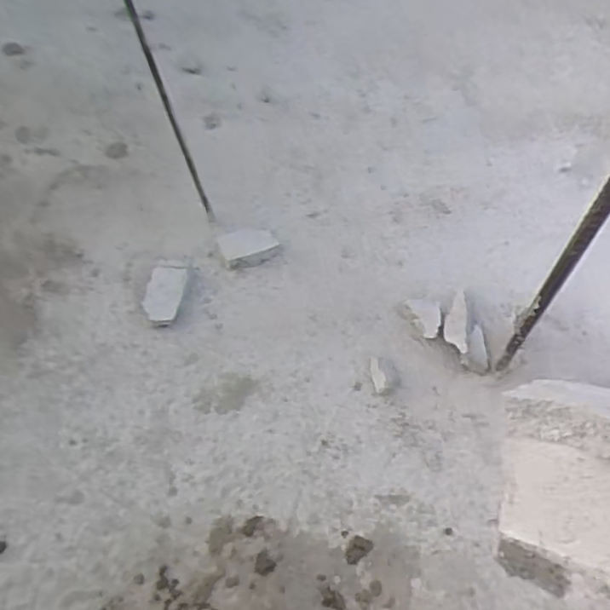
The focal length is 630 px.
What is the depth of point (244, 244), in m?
0.982
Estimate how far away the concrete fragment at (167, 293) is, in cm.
92.4
